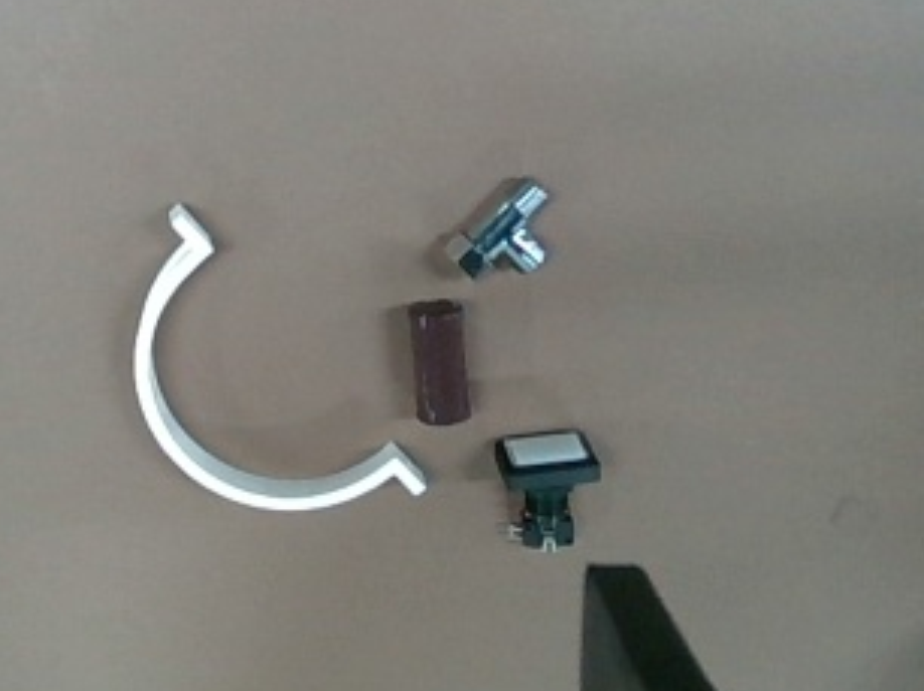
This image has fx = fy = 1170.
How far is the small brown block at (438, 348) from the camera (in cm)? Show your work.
True span ≈ 6.4 cm
Endpoints: (434, 303), (445, 423)
Span in pixels = √((445 − 434)² + (423 − 303)²) = 121 px
Distance = focal length × true span / span in pixels = 1170 × 6.4 / 121 = 61.9 cm
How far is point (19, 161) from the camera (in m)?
0.603
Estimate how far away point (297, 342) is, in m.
0.627
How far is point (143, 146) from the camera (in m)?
0.605
